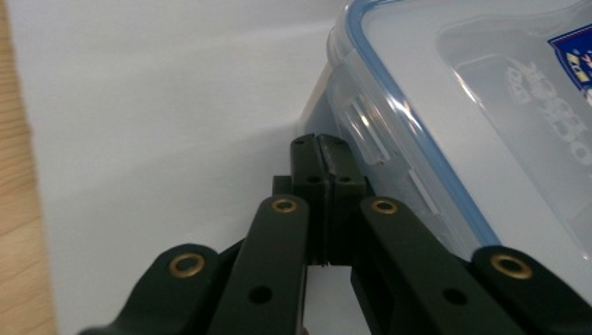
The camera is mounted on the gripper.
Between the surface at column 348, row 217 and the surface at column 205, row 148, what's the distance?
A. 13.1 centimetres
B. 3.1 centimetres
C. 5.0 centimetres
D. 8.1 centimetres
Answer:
D.
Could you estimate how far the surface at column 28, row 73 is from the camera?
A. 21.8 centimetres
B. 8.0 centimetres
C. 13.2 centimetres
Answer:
C.
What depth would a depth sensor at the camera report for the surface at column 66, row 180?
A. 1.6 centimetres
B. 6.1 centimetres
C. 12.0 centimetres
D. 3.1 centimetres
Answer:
C.
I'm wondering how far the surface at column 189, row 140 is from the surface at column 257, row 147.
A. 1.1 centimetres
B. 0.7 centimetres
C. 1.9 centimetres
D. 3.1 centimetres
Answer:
D.
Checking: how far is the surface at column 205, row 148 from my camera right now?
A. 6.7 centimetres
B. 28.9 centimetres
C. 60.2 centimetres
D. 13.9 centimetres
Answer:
D.
